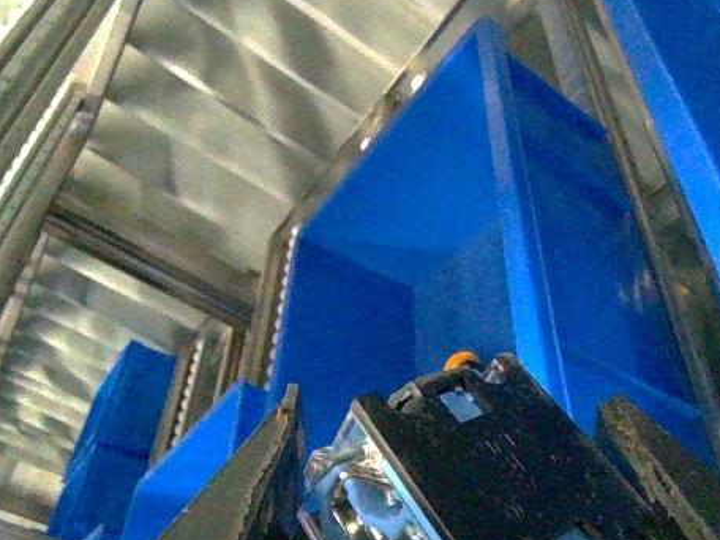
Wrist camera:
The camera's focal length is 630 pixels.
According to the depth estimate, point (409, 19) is 121.8 cm from the camera.
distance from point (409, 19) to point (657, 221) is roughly 83.0 cm
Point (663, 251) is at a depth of 50.7 cm.
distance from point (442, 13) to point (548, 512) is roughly 124.4 cm
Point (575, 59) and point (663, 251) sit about 32.4 cm from each other.
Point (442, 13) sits 119.6 cm from the camera.
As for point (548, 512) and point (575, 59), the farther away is point (575, 59).
